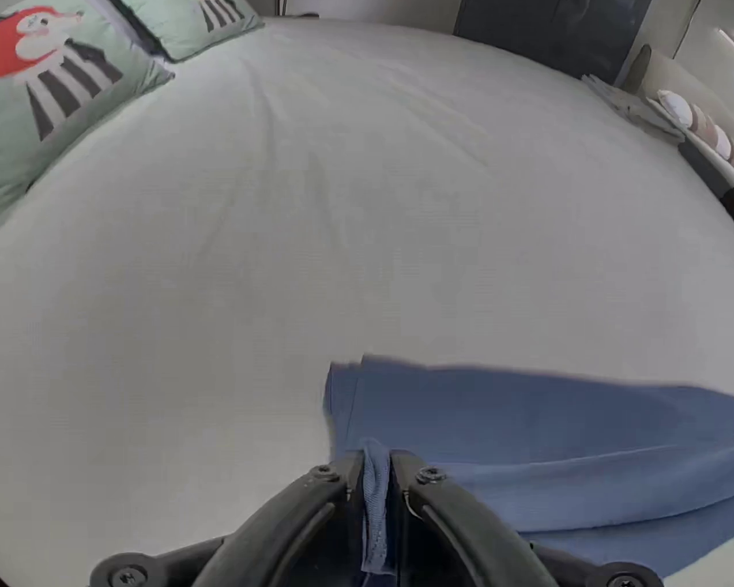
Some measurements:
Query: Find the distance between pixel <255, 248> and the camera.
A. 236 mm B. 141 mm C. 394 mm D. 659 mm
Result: A
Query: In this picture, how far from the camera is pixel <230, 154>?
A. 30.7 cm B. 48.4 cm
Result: A
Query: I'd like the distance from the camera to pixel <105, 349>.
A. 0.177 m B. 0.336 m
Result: A
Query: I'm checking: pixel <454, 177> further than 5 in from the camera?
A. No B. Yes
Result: B
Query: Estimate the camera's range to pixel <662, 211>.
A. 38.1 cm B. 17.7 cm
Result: A
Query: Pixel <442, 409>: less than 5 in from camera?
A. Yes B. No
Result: B
